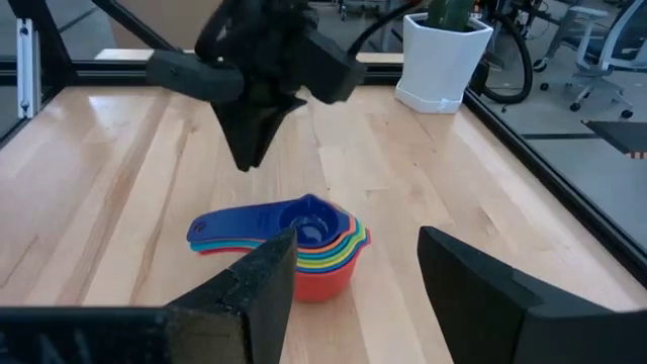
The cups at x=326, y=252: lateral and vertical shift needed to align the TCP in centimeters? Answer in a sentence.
Shift 1.0 cm to the left and 8.4 cm down.
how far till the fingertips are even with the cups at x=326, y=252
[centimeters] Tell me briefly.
About 12.5 cm, forward only.
